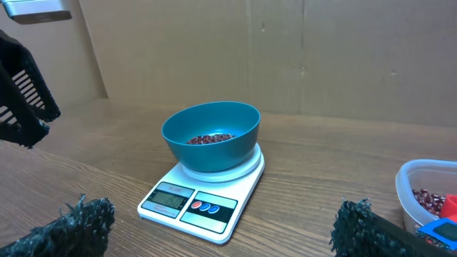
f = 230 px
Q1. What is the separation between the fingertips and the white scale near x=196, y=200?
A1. That's about 10 inches.

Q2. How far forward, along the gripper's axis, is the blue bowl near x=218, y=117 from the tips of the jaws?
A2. Roughly 14 inches ahead of the tips.

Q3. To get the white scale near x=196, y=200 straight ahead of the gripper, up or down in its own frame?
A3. Move down.

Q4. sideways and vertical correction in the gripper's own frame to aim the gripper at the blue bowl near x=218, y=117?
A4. It's 1 inch to the left and 4 inches down.

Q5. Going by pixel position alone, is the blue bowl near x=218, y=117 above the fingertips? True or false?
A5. True.

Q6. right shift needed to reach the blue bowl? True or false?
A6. false

